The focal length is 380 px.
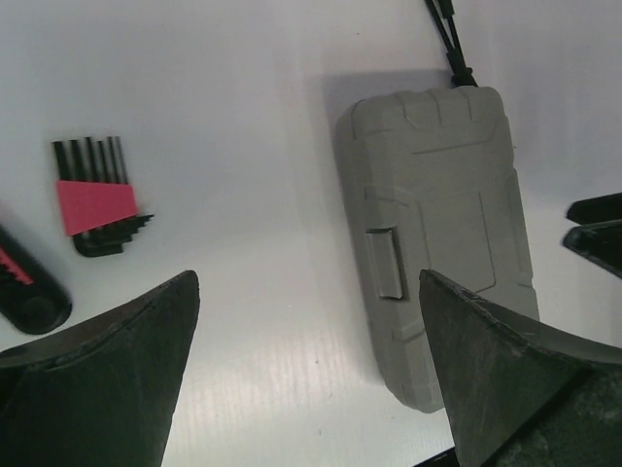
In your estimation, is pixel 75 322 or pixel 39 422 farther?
pixel 75 322

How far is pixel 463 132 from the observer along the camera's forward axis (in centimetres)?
24.0

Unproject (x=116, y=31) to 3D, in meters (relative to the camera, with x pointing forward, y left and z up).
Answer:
(0.203, 0.107, 0.110)

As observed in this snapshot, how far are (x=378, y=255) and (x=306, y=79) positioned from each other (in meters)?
0.124

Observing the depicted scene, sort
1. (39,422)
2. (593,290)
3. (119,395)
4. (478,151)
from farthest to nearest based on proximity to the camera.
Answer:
(593,290) > (478,151) > (119,395) > (39,422)

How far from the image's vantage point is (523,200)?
0.327 m

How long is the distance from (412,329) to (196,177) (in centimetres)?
15.5

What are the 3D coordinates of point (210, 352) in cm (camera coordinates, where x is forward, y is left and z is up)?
(22.2, 6.1, -7.0)

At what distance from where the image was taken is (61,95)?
0.193 meters

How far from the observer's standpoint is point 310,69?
0.248 m

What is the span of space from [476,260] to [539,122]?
0.591ft

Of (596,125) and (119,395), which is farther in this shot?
(596,125)

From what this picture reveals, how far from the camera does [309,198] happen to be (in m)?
0.247

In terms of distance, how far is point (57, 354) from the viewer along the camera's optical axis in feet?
0.237

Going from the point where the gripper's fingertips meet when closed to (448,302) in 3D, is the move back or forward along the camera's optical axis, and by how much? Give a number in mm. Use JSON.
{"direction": "back", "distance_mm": 32}

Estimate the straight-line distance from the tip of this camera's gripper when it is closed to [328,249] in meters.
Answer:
0.104

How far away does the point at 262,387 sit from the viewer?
23.4 centimetres

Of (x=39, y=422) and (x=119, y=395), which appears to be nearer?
(x=39, y=422)

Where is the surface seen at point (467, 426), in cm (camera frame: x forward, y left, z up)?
(10.4, -4.3, -5.3)

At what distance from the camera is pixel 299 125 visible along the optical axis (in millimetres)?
245

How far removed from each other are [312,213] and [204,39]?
122 mm

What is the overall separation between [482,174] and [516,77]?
0.142 metres

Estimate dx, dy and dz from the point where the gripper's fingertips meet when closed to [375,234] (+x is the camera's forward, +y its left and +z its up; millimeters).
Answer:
(77, -39, 18)

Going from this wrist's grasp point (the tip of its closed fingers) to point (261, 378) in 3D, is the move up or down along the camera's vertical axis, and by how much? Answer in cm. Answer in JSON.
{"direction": "down", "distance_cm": 7.1}

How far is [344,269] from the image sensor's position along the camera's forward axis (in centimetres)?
25.7

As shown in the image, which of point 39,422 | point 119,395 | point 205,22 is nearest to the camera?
point 39,422

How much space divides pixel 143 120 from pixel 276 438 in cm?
20.6
